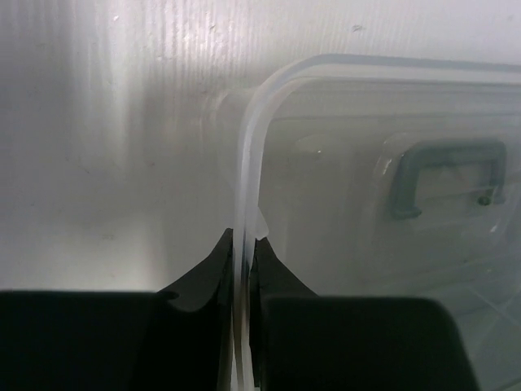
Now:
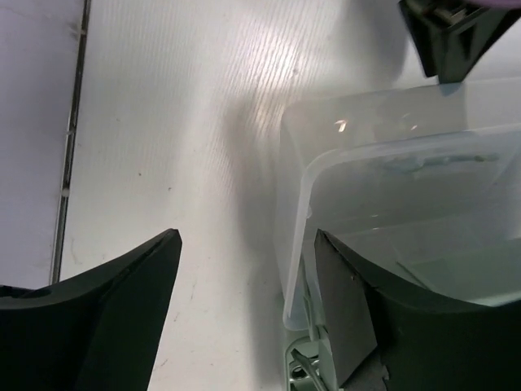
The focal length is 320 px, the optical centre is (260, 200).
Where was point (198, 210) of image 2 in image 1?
out of view
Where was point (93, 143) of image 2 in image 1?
out of view
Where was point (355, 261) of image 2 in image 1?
on the gripper
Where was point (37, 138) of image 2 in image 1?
out of view
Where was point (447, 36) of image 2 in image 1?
moved
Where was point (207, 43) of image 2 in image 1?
out of view
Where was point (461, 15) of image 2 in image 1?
moved
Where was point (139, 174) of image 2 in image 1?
out of view
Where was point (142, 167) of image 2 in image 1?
out of view
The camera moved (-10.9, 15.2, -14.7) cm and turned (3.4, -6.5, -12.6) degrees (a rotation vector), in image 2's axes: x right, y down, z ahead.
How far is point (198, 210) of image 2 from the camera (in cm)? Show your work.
In image 1: out of view, so can't triangulate
Depth ≈ 37.3 cm
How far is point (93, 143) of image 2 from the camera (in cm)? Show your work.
In image 1: out of view, so can't triangulate
Depth ≈ 32.5 cm
